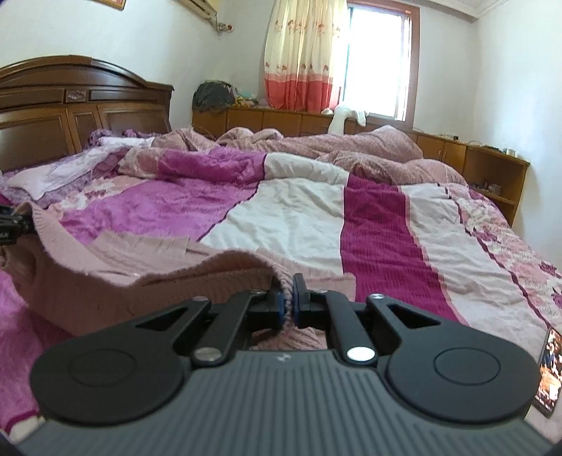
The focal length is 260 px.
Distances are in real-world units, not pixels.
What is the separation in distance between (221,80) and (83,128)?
1.999 meters

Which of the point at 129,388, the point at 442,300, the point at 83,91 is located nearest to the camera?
the point at 129,388

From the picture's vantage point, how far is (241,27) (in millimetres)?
2457

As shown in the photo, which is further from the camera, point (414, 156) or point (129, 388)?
point (414, 156)

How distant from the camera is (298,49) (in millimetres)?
2316

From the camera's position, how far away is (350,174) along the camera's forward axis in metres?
0.828

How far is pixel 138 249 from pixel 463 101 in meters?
3.182

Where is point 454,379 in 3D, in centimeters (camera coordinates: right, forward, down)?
(3.8, 4.0, 3.6)

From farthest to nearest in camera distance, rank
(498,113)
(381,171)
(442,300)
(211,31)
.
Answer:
(211,31)
(498,113)
(381,171)
(442,300)

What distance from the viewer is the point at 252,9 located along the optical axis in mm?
2349

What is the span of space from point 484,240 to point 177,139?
1253 mm

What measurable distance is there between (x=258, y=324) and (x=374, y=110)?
297.3cm

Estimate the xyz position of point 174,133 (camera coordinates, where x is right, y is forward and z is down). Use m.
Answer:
(-0.529, 1.122, -0.396)

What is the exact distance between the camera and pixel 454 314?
1.064ft

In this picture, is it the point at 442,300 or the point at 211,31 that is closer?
the point at 442,300

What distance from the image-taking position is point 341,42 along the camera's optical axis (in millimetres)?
2289

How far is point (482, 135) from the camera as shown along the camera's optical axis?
6.770 ft

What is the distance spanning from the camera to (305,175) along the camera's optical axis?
82.2 cm

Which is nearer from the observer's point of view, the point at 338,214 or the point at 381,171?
the point at 338,214

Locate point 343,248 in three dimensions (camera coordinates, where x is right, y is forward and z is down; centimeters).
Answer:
(11.6, 51.2, 6.3)

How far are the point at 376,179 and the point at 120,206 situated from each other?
833 mm

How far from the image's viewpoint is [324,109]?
7.746 ft

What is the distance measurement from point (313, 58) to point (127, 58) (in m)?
1.759
